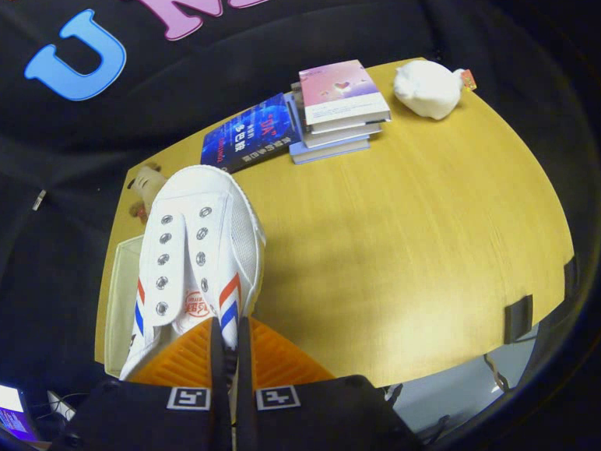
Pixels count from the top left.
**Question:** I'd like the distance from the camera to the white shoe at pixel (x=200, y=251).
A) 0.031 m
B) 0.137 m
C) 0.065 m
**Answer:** B) 0.137 m

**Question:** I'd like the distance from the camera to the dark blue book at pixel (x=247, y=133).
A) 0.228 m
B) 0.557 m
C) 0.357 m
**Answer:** B) 0.557 m

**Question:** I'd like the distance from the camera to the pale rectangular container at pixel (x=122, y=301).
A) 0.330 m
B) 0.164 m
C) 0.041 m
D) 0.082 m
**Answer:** A) 0.330 m

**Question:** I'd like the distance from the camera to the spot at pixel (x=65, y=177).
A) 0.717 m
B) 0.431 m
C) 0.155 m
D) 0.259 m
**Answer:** A) 0.717 m

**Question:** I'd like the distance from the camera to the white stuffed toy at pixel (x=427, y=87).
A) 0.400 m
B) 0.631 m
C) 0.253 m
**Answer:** A) 0.400 m

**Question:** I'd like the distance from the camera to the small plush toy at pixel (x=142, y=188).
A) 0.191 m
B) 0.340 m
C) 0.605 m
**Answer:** C) 0.605 m

